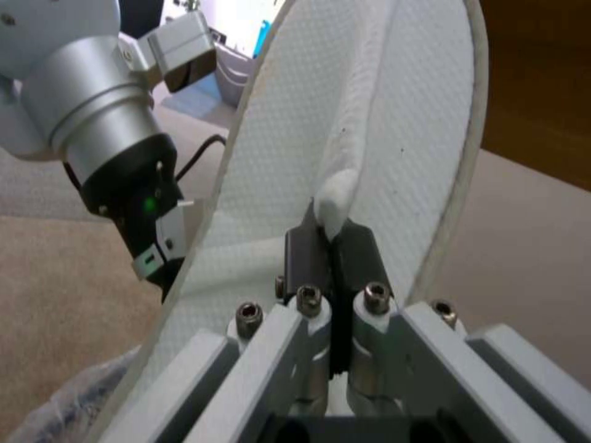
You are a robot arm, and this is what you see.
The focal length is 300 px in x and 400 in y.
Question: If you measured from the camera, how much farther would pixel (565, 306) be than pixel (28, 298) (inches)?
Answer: 9.7

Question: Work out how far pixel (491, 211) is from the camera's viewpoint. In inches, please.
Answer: 35.8

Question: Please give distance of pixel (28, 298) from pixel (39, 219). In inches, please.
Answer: 9.8

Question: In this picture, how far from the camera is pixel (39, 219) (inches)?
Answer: 28.5

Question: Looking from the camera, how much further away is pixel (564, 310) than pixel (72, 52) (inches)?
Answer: 24.6

